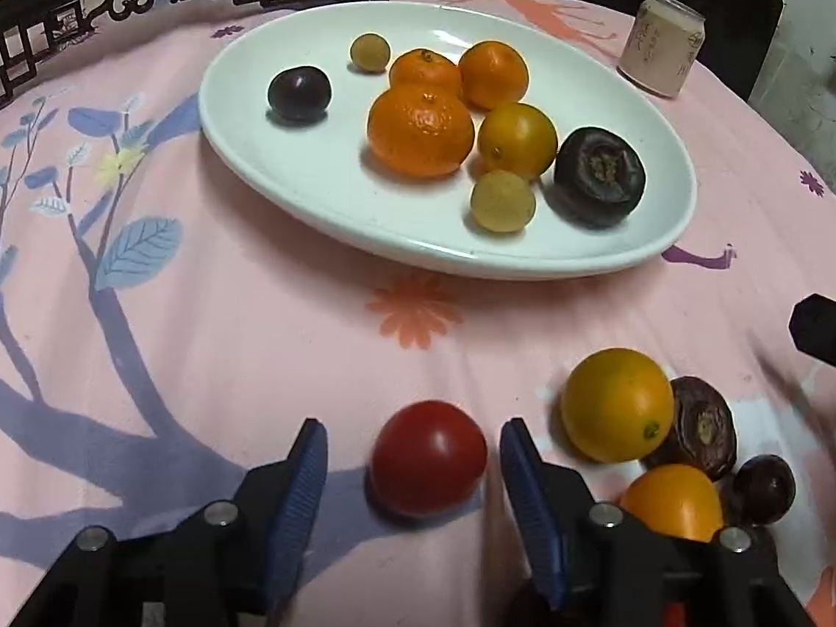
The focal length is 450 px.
Suppose the lens is sharp at the distance of the red tomato at (430, 455). Is the orange at (418, 129) blurry from being behind the focus or in front of the focus? Return JSON. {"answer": "behind the focus"}
Pulled directly away from the camera, would the orange at (418, 129) lead the way ahead of the red tomato at (430, 455)? Return JSON. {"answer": "yes"}
